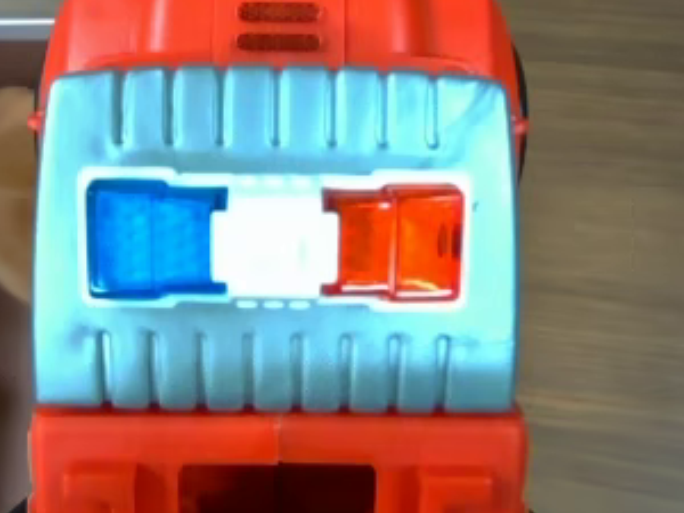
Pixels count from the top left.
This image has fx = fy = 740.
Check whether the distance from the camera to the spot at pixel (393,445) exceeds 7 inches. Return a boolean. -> False
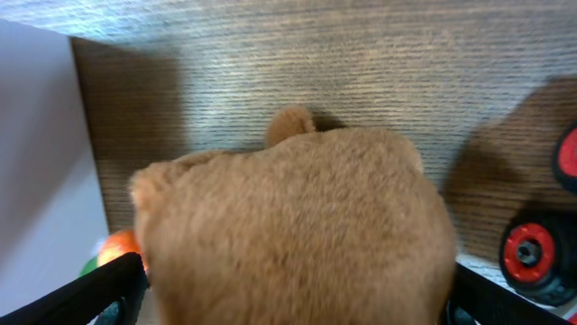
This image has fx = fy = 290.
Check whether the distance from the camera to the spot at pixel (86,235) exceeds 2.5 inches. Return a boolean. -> True
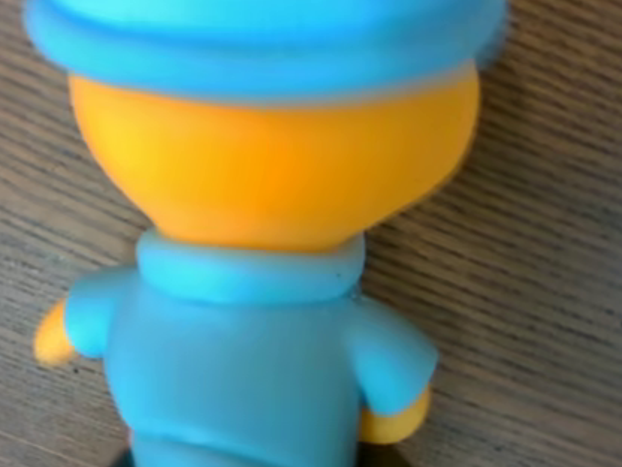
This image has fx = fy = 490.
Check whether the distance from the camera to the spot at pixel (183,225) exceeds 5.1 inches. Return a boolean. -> False
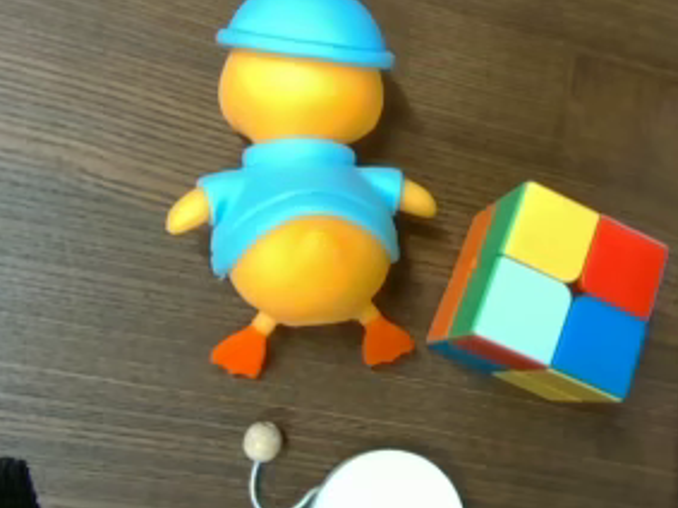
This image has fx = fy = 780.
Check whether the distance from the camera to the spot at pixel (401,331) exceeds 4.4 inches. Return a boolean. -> True
